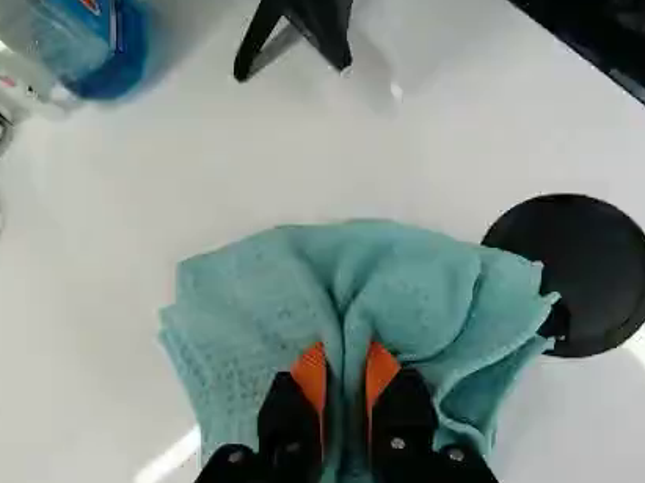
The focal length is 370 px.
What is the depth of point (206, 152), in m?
0.26
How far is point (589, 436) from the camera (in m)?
0.19
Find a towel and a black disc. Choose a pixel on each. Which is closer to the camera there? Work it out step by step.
Towel: at (422, 276), depth ≈ 16.2 cm
Black disc: at (584, 270), depth ≈ 19.7 cm
Depths: 16.2 < 19.7
Answer: towel
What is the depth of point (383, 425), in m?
0.12
